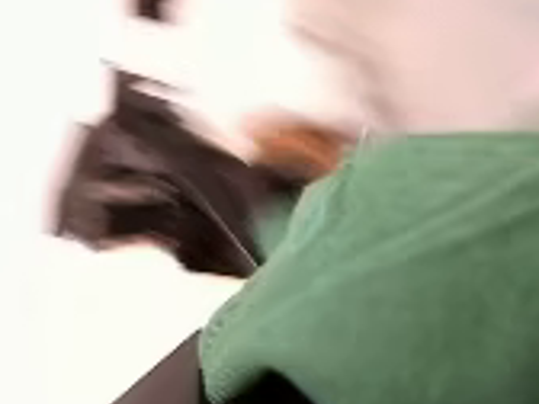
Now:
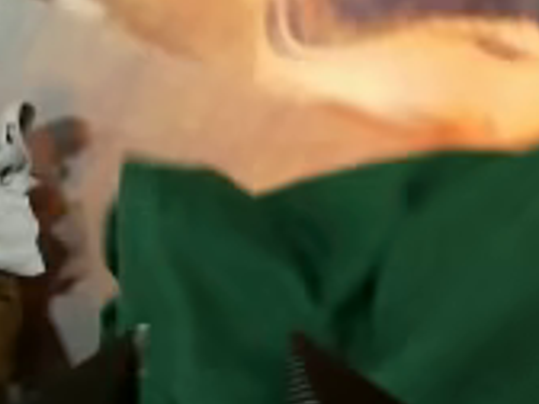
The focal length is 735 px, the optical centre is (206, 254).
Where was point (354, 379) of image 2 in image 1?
on the gripper
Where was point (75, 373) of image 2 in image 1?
on the gripper
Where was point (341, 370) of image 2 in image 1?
on the gripper
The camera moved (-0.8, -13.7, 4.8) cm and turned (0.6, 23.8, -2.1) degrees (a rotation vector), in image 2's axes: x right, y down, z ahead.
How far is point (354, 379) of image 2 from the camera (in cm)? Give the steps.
In image 1: it moves with the camera, so can't triangulate
Estimated depth ≈ 13.7 cm
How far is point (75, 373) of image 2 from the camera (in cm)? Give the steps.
In image 1: it moves with the camera, so can't triangulate
Estimated depth ≈ 13.9 cm
